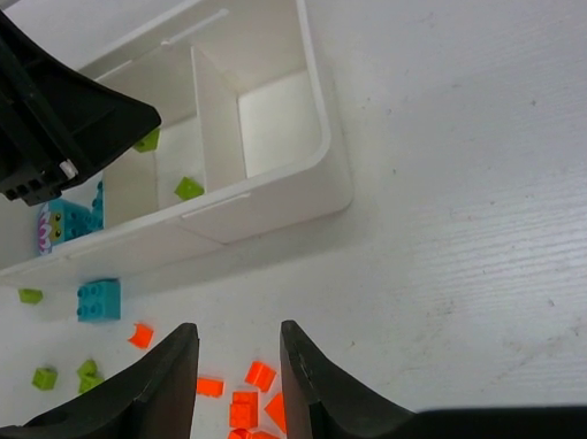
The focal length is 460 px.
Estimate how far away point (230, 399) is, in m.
0.33
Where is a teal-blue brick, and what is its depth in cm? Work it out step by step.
Position in the image: (99, 298)
Edges: (78, 301), (120, 301)
Apparent size = 120 - 78 = 42 px
Actual size ≈ 3.6 cm
Distance from the camera = focal length × actual size / apparent size = 460 × 3.6 / 42 = 39.4 cm
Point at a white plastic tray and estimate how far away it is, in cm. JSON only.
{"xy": [227, 67], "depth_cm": 33.8}
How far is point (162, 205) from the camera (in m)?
0.39
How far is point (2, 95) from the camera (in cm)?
21.4
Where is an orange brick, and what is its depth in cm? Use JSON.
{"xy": [271, 407], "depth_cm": 29.9}
